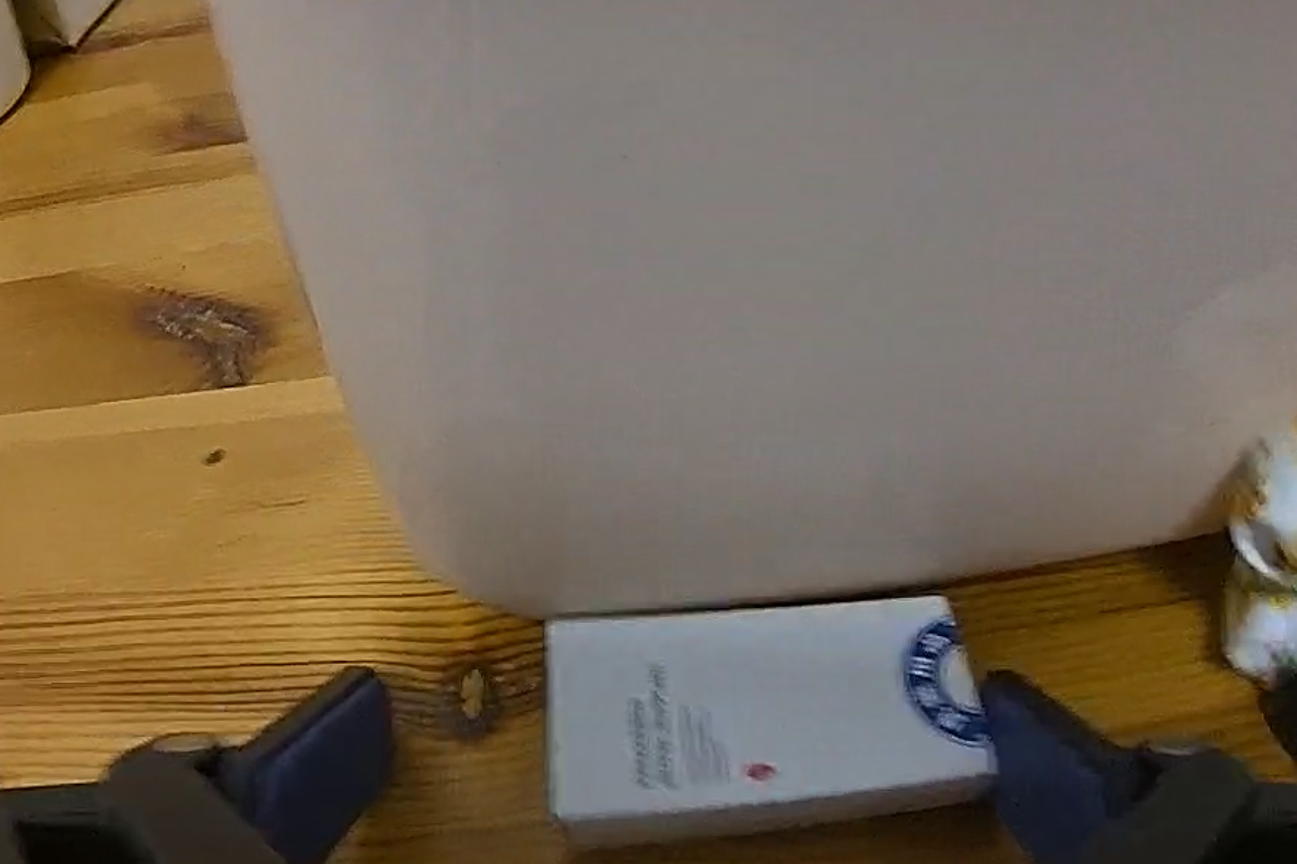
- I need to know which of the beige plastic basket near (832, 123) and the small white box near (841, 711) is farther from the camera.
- the small white box
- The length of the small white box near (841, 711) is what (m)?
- 0.059 meters
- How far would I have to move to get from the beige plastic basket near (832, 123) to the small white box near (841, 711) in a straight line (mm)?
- 85 millimeters
